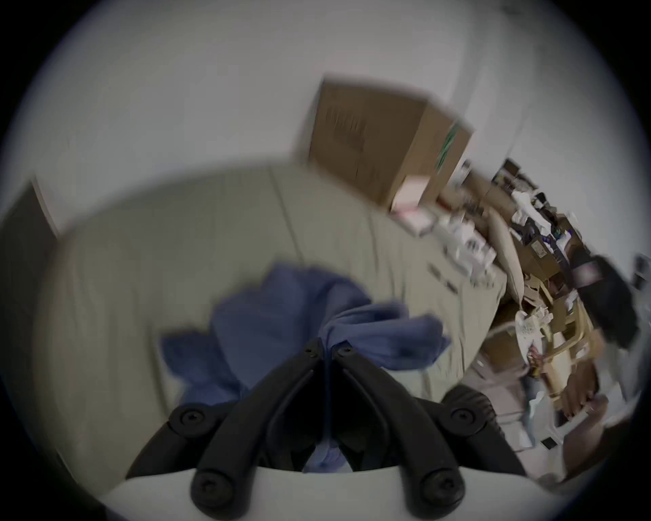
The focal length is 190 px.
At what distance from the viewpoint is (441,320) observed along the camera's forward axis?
443mm

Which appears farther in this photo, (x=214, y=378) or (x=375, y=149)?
(x=375, y=149)

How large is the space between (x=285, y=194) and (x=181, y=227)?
0.353m

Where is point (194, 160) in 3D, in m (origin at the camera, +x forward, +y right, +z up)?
(0.675, -0.605, 0.463)

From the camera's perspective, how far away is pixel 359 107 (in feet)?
1.980

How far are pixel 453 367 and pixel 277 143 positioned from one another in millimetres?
1167

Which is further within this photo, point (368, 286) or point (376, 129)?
point (376, 129)

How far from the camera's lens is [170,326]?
0.269 metres

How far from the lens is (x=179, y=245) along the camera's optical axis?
38.5cm

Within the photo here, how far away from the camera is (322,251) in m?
0.487

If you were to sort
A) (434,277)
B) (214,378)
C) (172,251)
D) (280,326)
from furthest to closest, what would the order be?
(434,277) > (172,251) > (280,326) > (214,378)

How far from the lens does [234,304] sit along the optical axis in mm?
329

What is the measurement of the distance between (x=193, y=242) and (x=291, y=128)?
802 millimetres

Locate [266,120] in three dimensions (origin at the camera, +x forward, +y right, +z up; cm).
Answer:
(74.4, -28.7, 68.4)

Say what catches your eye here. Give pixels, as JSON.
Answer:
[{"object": "blue shirt", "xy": [281, 317]}]

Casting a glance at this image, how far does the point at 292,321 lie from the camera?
0.327 meters

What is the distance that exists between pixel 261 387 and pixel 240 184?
69.9cm

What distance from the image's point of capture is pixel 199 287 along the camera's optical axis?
33.8 cm
